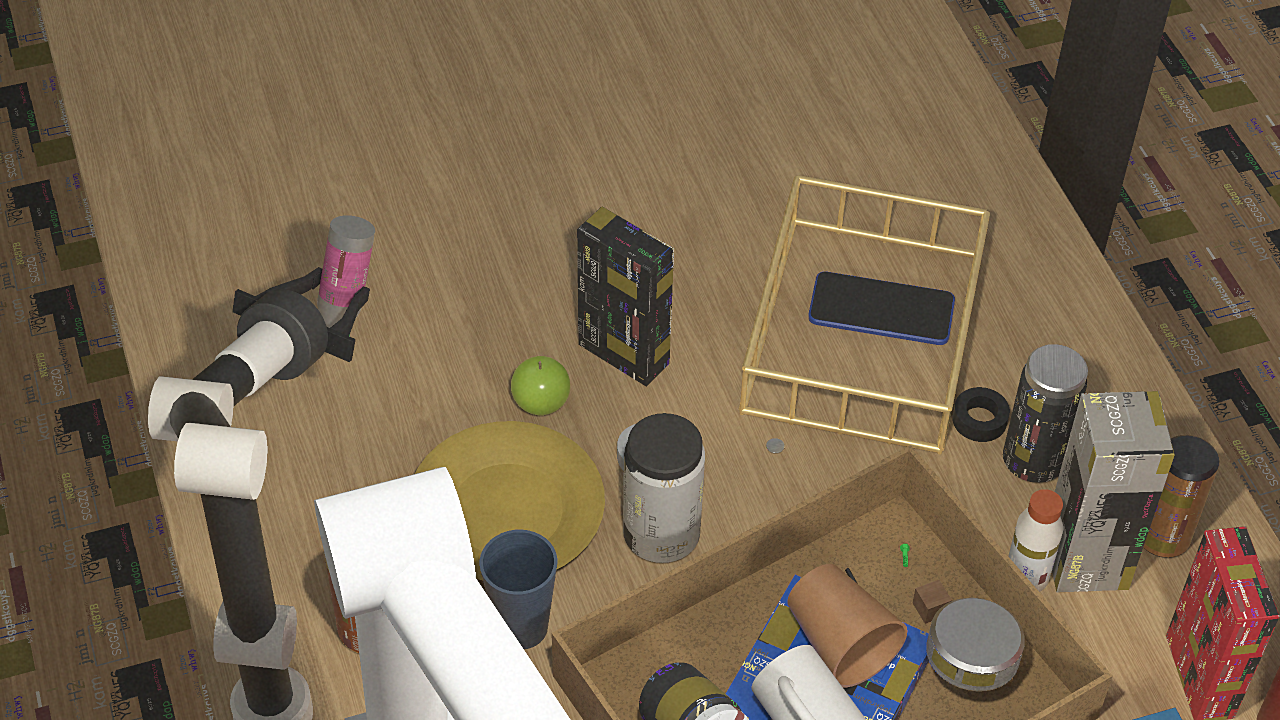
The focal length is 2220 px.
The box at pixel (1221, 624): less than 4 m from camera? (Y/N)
Y
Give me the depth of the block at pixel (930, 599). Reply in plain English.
I'd estimate 2.07 m.
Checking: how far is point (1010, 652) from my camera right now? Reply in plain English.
It's roughly 1.98 m from the lens.
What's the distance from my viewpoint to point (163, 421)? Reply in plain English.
Its depth is about 1.88 m.
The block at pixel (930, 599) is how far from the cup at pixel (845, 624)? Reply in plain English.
Around 0.15 m, point to point.
